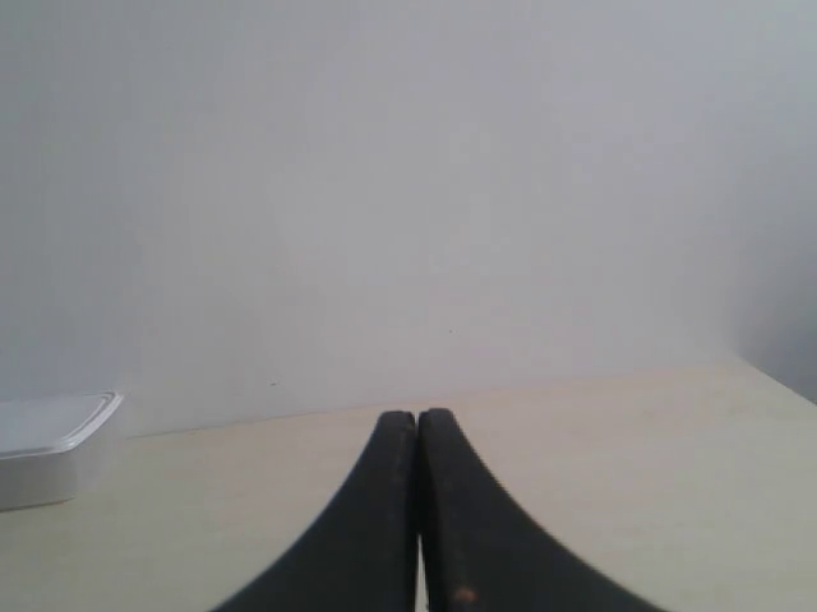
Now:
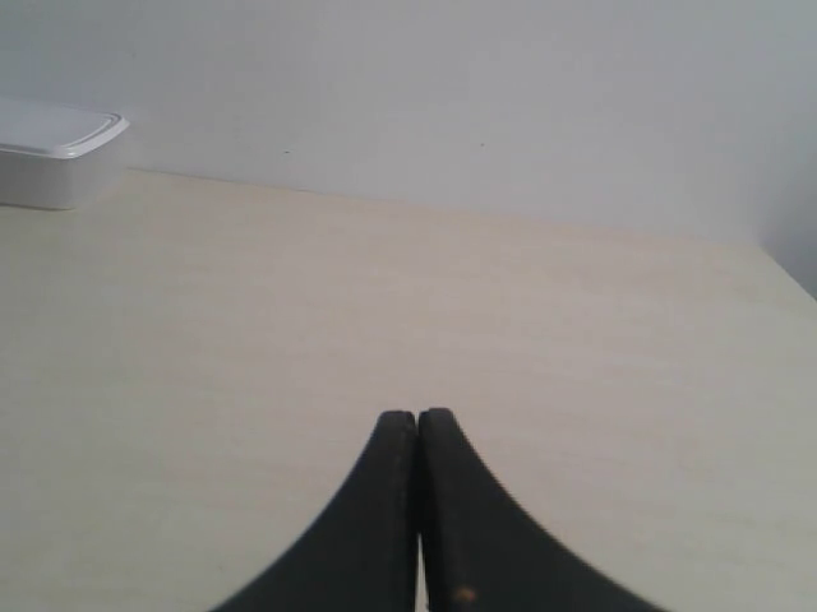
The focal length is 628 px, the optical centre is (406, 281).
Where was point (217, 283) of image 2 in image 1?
[224, 539]
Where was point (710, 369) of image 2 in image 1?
[725, 504]
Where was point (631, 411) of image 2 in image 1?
[658, 574]
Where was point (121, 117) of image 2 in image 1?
[115, 394]
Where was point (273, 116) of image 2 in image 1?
[255, 356]
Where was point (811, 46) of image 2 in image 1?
[710, 180]
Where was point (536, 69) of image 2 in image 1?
[478, 258]
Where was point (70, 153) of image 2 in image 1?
[71, 443]
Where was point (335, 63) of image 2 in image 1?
[300, 297]
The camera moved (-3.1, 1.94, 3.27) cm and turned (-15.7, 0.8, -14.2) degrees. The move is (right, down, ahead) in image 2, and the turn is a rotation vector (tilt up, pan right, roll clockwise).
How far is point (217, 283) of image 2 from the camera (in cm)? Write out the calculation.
Match in image 1: (224, 539)
Lens distortion: small
Corrected for the turn = (224, 539) rotated by (15.7, -0.8, 14.2) degrees = (192, 307)
Shift in x = 192 - 217 = -25 px
Pixels from centre = 192 - 406 = -214 px
Depth = (focal length * move right - pixels from centre * move ahead) / shift = (628 * (-3.1) - (-214) * 3.27) / (-25) = (-1946.8 - (-699.78)) / (-25) = -1247.02 / (-25) = 49.9 cm
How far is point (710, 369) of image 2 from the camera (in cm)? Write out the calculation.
Match in image 1: (725, 504)
Lens distortion: small
Corrected for the turn = (725, 504) rotated by (15.7, -0.8, 14.2) degrees = (653, 388)
Shift in x = 653 - 710 = -57 px
Pixels from centre = 653 - 406 = 247 px
Depth = (focal length * move right - pixels from centre * move ahead) / shift = (628 * (-3.1) - 247 * 3.27) / (-57) = (-1946.8 - 807.69) / (-57) = -2754.49 / (-57) = 48.3 cm
